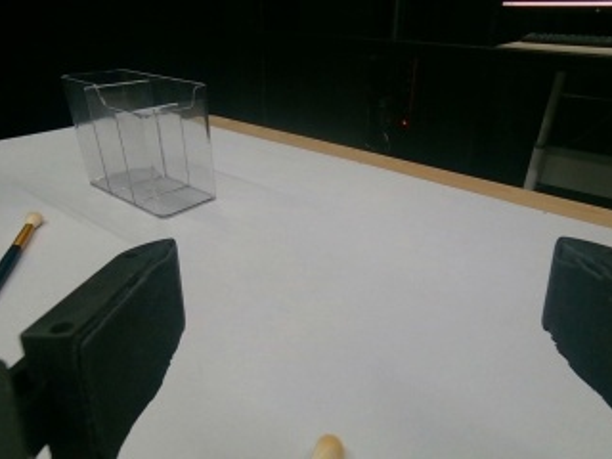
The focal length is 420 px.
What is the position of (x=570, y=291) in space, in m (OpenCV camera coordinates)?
(0.055, 0.013, 0.083)

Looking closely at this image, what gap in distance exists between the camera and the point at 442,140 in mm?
1769

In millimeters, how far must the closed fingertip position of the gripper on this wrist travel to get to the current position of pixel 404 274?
178

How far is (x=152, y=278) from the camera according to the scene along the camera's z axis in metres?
0.079

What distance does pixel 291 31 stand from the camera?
153.6cm

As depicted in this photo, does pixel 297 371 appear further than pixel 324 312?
No

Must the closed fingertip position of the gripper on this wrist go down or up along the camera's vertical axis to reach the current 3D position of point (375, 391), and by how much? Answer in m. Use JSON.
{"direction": "down", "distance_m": 0.069}

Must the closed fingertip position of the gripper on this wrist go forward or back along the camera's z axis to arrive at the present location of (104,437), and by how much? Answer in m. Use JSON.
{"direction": "back", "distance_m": 0.048}

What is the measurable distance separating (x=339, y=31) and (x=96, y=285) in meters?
1.675

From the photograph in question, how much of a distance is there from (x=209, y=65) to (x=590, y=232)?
132.0 cm

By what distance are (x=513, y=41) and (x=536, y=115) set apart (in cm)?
42.5

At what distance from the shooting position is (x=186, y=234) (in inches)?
12.97

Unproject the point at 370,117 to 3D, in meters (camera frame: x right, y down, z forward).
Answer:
(0.279, -0.485, 1.791)

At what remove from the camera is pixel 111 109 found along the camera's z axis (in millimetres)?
331

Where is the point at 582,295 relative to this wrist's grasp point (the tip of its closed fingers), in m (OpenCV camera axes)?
(0.041, 0.007, -0.032)

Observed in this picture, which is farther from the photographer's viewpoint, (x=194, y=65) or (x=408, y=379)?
(x=194, y=65)

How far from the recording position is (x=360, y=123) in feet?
5.641

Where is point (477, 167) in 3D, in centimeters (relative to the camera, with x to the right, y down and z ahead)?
(73.8, -26.8, 175.5)

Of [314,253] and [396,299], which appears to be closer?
[396,299]

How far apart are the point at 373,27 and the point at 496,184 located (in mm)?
1293

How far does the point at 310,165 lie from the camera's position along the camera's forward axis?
471 mm

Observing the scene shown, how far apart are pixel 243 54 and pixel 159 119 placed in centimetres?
132.0

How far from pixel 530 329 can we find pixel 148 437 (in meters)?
0.202

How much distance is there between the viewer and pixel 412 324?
23.4cm

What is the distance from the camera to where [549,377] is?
198mm

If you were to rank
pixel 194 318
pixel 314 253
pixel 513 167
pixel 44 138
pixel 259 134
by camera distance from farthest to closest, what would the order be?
1. pixel 513 167
2. pixel 259 134
3. pixel 44 138
4. pixel 314 253
5. pixel 194 318

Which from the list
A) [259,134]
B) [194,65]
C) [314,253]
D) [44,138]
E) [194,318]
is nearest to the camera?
[194,318]
